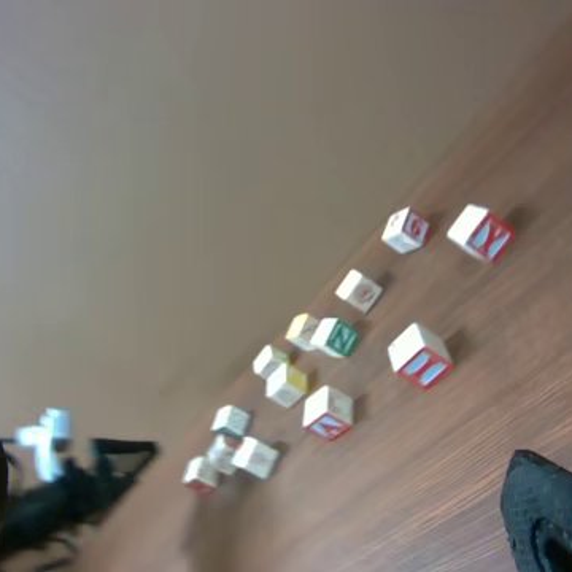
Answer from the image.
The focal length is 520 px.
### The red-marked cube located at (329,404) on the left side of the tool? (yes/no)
No.

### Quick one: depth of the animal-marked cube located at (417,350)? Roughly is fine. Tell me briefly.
Approximately 14 inches.

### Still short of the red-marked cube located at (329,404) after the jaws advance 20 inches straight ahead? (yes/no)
No.

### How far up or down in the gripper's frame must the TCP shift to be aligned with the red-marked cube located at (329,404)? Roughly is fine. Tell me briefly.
Move the gripper 8 inches down.

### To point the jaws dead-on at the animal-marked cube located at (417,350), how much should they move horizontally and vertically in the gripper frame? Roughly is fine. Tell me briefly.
Move the gripper 4 inches right and 5 inches down.

